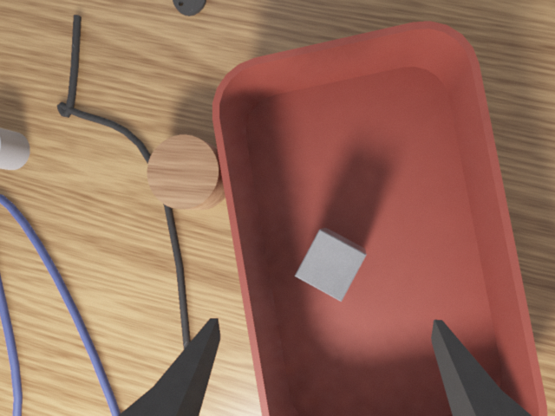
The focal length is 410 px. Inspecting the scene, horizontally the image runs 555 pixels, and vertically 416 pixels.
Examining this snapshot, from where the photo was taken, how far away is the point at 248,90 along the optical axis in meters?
0.28

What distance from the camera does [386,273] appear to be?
0.947 ft

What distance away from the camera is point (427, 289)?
28.2cm

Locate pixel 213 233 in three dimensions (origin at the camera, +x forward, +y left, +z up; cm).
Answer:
(31.8, 4.9, -2.0)

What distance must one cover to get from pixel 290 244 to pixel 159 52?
0.607 ft

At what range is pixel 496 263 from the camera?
24.2 cm

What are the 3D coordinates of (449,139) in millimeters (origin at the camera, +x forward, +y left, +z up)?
(282, -123, 49)

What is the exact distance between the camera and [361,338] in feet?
0.95

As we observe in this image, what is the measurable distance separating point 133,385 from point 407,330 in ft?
0.70

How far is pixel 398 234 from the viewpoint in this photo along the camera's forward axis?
0.29 meters

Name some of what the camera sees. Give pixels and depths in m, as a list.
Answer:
- block [331, 263]: 0.247 m
- bin [388, 190]: 0.290 m
- cylinder [186, 173]: 0.289 m

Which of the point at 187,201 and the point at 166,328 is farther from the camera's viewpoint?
the point at 166,328

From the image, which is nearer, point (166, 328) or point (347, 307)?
point (347, 307)

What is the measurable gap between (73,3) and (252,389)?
0.34m

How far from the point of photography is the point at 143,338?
0.33 m

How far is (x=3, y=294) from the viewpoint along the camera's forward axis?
1.142 feet

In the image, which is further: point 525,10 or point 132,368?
point 132,368
